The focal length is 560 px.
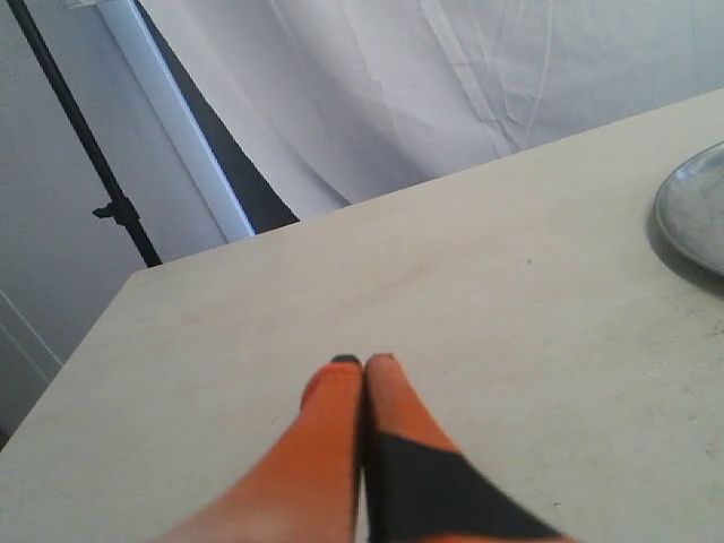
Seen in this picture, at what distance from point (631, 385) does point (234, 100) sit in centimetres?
61.4

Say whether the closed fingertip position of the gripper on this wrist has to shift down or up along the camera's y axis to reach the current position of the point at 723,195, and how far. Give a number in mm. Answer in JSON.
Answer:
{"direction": "up", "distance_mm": 73}

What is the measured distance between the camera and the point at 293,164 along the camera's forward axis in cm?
80.6

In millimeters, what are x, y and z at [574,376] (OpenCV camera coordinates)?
(131, 80, 344)

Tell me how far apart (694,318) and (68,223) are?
897 mm

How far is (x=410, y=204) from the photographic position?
0.634m

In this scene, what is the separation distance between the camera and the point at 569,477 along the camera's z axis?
0.951 ft

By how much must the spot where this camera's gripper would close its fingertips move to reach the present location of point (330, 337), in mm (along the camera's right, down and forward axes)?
(-26, 45, 344)

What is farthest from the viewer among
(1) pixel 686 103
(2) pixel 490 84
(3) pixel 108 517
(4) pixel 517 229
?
(2) pixel 490 84

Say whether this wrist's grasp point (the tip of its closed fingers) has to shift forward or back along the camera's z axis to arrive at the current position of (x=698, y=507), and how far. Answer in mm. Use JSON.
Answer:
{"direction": "forward", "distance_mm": 137}

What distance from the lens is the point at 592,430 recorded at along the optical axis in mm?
309

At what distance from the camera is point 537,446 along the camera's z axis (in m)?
0.311

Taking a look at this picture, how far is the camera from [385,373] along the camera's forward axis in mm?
106

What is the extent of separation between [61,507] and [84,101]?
2.183 ft

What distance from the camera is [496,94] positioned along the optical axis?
2.446 feet

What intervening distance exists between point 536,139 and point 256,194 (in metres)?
0.509

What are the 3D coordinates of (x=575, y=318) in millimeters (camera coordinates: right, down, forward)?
(148, 50, 387)

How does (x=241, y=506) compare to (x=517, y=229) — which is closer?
(x=241, y=506)

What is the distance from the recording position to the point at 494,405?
0.345 metres

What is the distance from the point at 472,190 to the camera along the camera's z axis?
0.607m

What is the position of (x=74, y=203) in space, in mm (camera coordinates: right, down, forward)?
(-463, -69, 907)

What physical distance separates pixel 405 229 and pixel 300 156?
0.931 feet

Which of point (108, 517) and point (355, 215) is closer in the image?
point (108, 517)

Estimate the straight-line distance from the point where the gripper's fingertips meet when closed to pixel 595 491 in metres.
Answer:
0.217

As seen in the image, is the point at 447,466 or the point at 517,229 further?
the point at 517,229

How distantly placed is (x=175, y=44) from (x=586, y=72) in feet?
1.757

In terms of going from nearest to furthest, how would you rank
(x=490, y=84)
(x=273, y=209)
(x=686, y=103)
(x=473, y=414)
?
(x=473, y=414)
(x=686, y=103)
(x=490, y=84)
(x=273, y=209)
